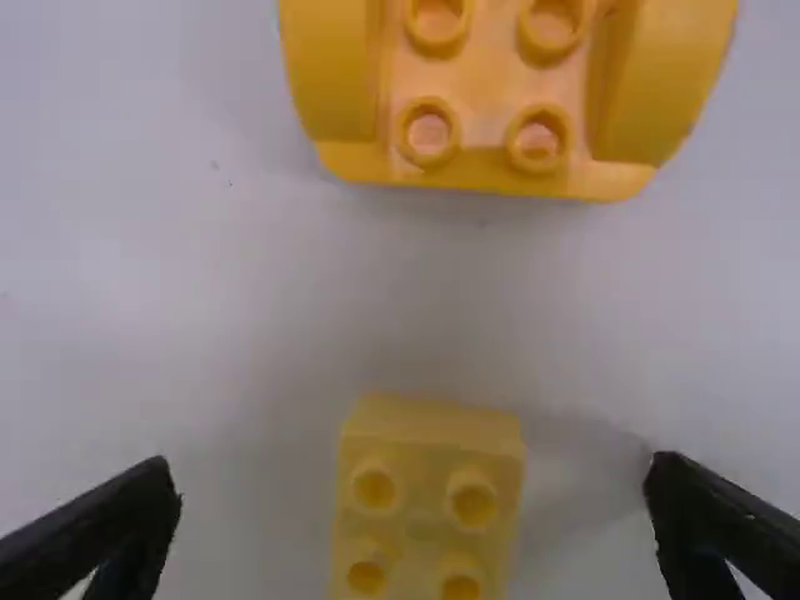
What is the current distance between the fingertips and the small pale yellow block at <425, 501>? 1.4 cm from the fingertips.
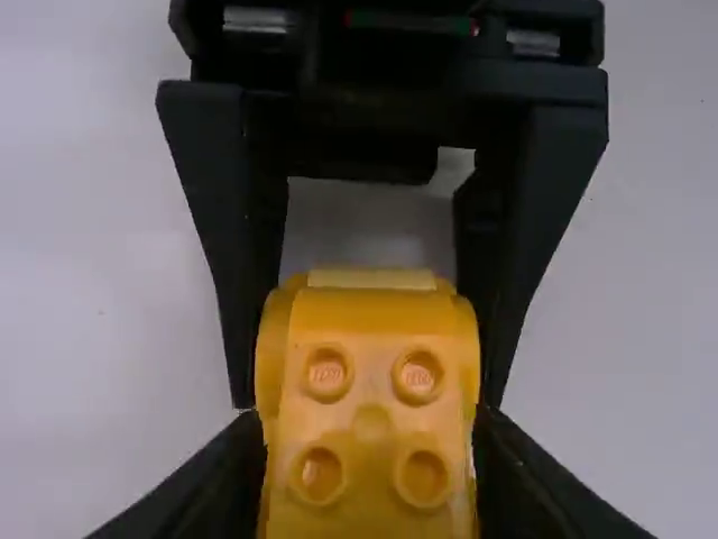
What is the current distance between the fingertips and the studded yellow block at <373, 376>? 1.7 cm from the fingertips.
